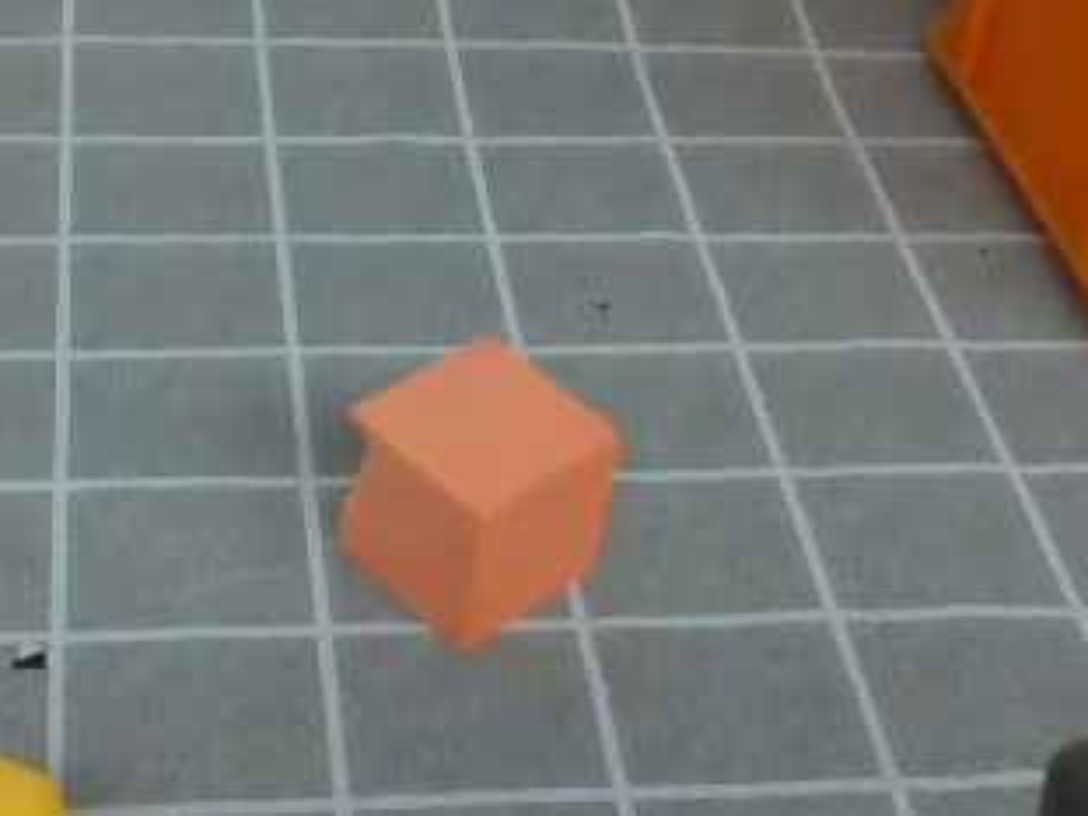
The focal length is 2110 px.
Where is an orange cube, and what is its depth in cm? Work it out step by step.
Position in the image: (484, 481)
Endpoints: (370, 396), (579, 576)
Size in pixels = sqrt((579 - 370)^2 + (576 - 396)^2) = 276 px
Real size: about 5.4 cm
Distance from the camera = focal length * real size / size in pixels = 2110 * 5.4 / 276 = 41.3 cm
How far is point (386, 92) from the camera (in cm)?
54.2
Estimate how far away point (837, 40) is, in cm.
57.5
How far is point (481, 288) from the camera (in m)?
0.482
